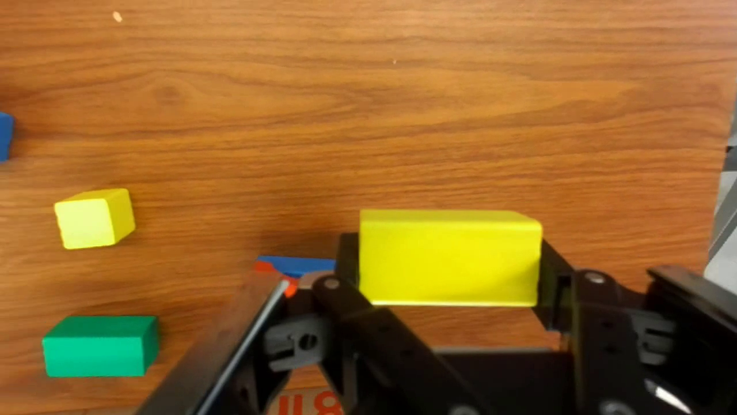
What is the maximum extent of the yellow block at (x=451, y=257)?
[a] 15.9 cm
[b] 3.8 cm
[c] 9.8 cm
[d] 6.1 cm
[d] 6.1 cm
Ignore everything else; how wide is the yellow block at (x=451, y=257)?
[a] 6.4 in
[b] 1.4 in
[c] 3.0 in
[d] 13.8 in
[b] 1.4 in
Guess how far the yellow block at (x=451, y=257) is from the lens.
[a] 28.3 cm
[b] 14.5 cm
[b] 14.5 cm
